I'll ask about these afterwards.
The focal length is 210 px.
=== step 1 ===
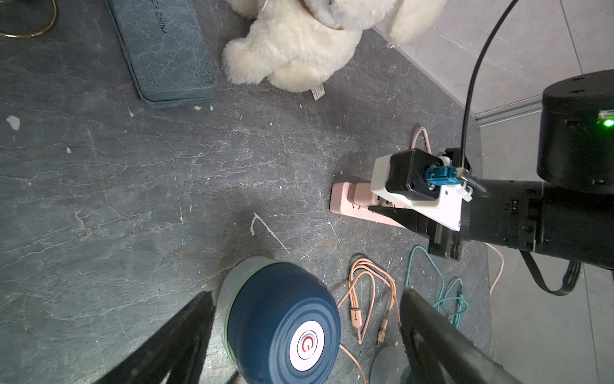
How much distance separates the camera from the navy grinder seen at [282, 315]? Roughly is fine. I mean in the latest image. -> 0.15 m.
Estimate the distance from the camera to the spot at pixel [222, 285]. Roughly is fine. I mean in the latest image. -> 0.22 m.
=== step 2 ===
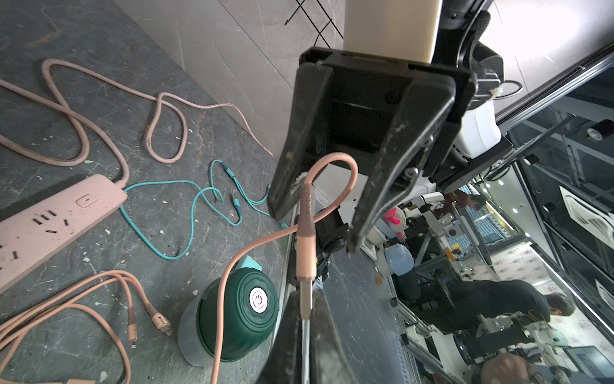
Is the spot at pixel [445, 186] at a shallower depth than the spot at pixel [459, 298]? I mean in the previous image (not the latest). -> Yes.
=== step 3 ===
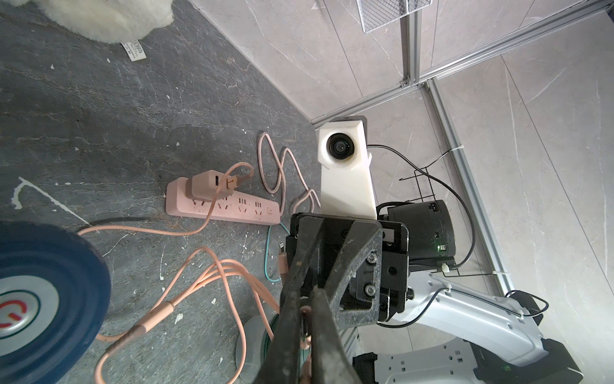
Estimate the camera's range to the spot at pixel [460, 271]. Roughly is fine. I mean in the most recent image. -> 0.69 m.
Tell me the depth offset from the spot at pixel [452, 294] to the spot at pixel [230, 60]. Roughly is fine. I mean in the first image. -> -0.27 m.
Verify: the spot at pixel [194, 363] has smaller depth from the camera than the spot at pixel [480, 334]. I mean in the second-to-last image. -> Yes.
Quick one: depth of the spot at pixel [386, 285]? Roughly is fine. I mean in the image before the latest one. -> 0.85 m.
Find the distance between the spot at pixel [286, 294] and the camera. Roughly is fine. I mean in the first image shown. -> 0.16 m.
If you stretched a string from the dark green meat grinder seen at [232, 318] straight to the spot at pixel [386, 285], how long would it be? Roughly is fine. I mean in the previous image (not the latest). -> 0.78 m.
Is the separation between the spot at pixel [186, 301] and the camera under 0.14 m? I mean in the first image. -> No.
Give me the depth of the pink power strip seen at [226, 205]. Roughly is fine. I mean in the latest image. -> 0.33 m.
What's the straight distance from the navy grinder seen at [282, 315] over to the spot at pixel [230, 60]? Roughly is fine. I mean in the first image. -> 0.24 m.
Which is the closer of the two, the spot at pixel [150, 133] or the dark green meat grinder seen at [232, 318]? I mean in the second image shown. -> The dark green meat grinder seen at [232, 318].
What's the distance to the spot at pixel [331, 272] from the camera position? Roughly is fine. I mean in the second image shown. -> 0.60 m.
